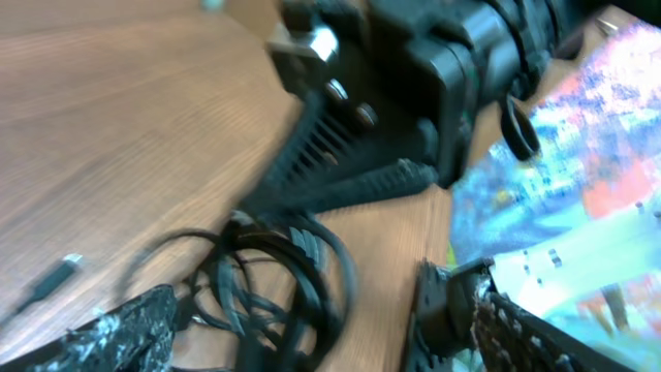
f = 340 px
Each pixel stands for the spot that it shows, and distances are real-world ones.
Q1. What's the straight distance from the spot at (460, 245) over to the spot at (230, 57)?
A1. Estimated: 0.843 meters.

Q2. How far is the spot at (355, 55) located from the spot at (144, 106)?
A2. They're about 0.503 meters apart.

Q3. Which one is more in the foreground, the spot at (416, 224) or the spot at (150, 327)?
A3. Going with the spot at (150, 327).

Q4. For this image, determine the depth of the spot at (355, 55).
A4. Roughly 0.148 meters.

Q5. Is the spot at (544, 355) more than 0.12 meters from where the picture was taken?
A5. no

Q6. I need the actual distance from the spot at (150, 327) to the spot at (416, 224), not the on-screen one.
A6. It comes to 0.644 meters.

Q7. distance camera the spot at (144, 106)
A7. 0.536 meters or so.

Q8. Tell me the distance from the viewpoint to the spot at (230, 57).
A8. 0.767 meters or so.

